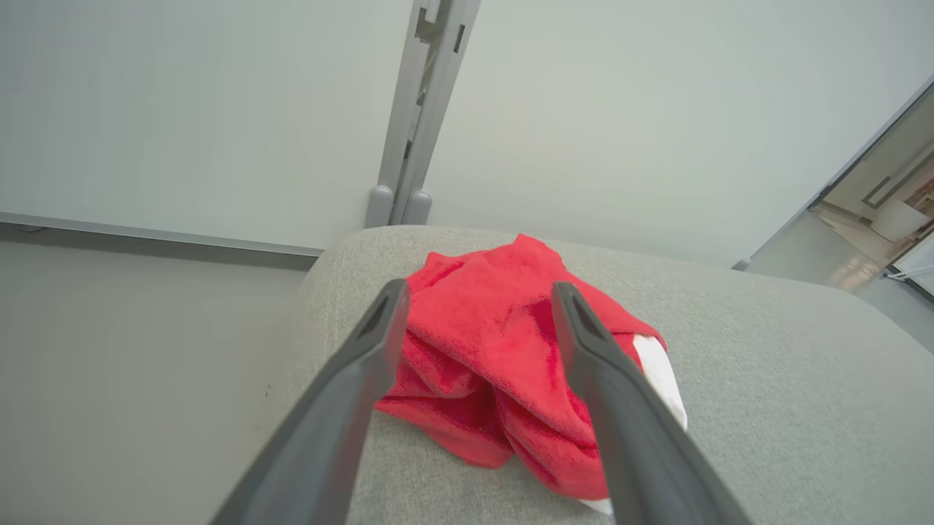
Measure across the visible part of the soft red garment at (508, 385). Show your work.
Real size ≈ 12.8 cm
Opposite edges: (481, 464), (554, 252)
Apparent size = √((554 - 481)² + (464 - 252)²) = 224 px
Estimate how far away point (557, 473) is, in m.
0.160
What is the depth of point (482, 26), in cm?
49.9
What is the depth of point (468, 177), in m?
0.658
